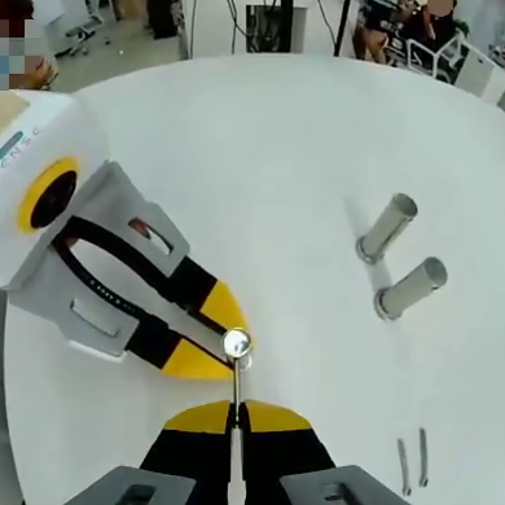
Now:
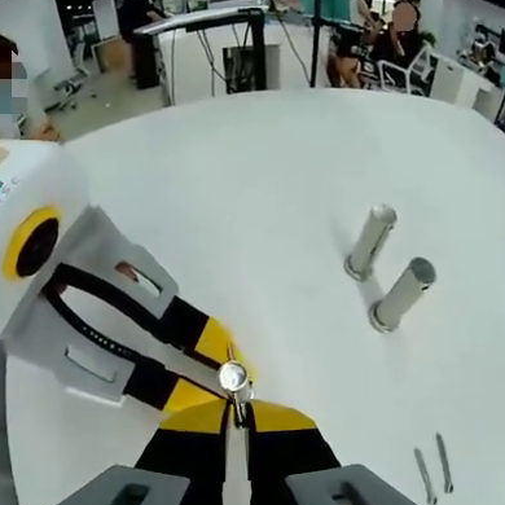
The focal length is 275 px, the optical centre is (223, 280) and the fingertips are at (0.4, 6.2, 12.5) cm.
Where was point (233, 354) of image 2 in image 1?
[238, 319]
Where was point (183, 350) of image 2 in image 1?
[187, 310]
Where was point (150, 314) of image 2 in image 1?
[159, 271]
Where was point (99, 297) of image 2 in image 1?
[109, 251]
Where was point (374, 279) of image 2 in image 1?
[384, 265]
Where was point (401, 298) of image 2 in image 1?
[409, 291]
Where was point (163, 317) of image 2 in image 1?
[172, 276]
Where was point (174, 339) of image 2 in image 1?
[179, 299]
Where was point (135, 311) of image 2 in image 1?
[144, 268]
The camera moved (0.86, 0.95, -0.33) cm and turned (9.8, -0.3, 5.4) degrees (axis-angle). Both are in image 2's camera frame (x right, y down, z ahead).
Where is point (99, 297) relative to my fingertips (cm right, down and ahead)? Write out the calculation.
Same point in image 1: (109, 251)
Lens distortion: too large to triangulate
Depth by eye ≈ 13.1 cm
Right of the camera ≈ -6.4 cm
Down from the camera ≈ 0.9 cm
From the fingertips = (right, down, depth) - fingertips = (-6.4, 0.9, 13.1) - (0.4, 6.2, 12.5) = (-6.8, -5.3, 0.6) cm
Between the fingers? no
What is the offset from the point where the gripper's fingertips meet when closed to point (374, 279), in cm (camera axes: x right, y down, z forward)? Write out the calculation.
Same point in image 1: (384, 265)
Lens distortion: too large to triangulate
Depth by eye ≈ 20.1 cm
Right of the camera ≈ 12.4 cm
Down from the camera ≈ -0.1 cm
From the fingertips = (right, down, depth) - fingertips = (12.4, -0.1, 20.1) - (0.4, 6.2, 12.5) = (12.0, -6.3, 7.6) cm
Between the fingers? no
